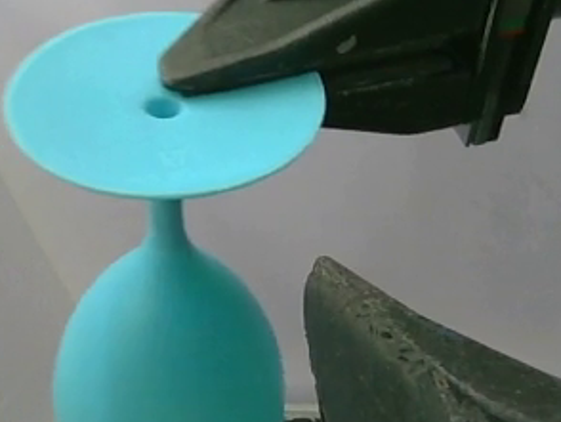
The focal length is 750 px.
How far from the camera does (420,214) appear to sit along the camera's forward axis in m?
0.692

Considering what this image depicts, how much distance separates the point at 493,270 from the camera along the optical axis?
2.307 feet

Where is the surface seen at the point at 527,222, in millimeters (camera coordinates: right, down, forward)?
(201, 9, 665)

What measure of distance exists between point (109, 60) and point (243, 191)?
56.0 centimetres

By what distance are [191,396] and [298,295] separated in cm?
58.5

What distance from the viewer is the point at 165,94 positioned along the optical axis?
0.177 m

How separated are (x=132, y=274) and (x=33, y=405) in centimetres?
74.1

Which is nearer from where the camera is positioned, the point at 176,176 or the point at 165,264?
the point at 176,176

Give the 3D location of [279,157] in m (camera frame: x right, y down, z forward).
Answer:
(-0.001, -0.011, 0.160)

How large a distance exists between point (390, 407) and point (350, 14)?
104 mm

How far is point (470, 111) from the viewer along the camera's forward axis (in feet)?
0.704

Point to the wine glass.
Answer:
(168, 405)

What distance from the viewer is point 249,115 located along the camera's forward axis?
173mm

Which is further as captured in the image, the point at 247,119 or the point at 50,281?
the point at 50,281

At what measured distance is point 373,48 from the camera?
0.617ft

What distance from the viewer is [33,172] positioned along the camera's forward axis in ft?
2.734

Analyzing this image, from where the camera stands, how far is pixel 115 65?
0.578 ft
